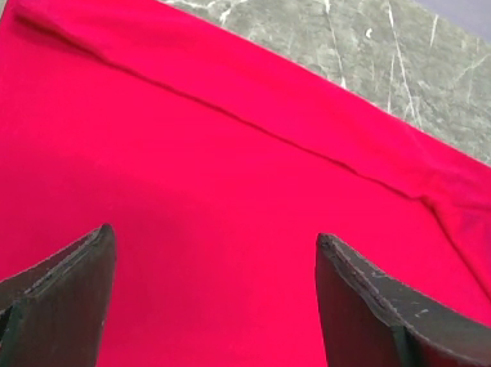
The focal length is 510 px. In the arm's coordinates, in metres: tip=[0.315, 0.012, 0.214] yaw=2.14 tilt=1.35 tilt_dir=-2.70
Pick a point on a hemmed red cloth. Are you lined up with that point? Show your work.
Hemmed red cloth: at (123, 113)
Spot straight below the gripper: (69, 330)
Gap right in the picture ≈ 0.016 m
Gap up in the picture ≈ 0.156 m
Picture right, in the arm's axes = (cos(yaw), sin(yaw)) = (cos(2.14), sin(2.14)) = (-0.539, 0.842)
Picture up, in the arm's axes = (-sin(yaw), cos(yaw)) = (-0.842, -0.539)
Move = gap right × picture right + gap up × picture up = 0.016 × (-0.539, 0.842) + 0.156 × (-0.842, -0.539) = (-0.140, -0.071) m
New position = tip + move = (0.315, 0.012) + (-0.140, -0.071) = (0.175, -0.059) m
Distance to move = √((-0.140)² + (-0.071)²) = 0.157 m
Lined up (within 0.02 m)? 0.157 ≥ 0.02, so no
